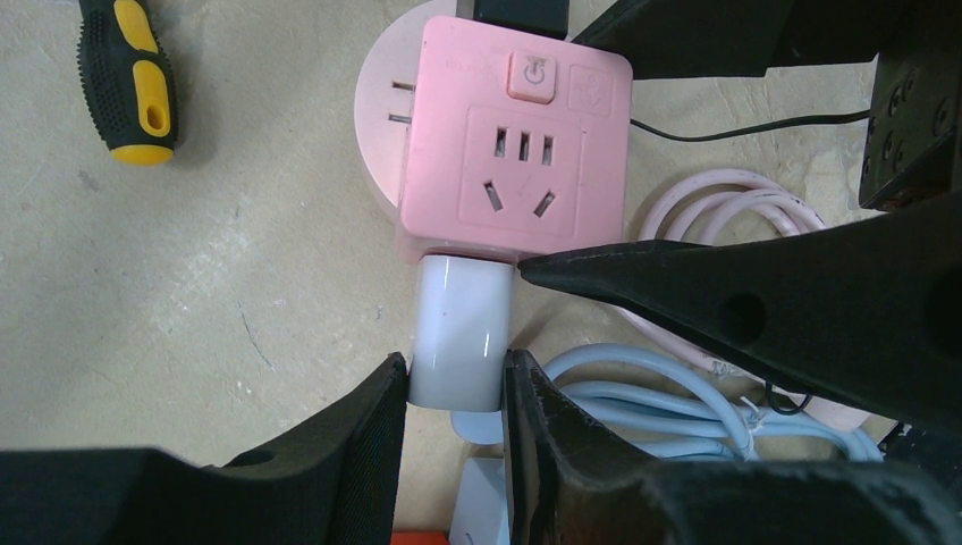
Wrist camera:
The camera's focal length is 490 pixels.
Q: On which side, left or right, of the fingers is the plug @ (512, 181)?
A: right
Q: Sideways, where's the screwdriver @ (121, 59) compared to the fingertips (millimetres)? Just the number. Positive means right.
A: -129
Q: Would the gripper still be short of the screwdriver @ (121, 59) after advancing 200 mm in the direction it points?
A: No.
Q: Forward gap along the gripper's pointing direction between gripper tips and the plug @ (512, 181) (millimetres)? Just the number.
A: 21
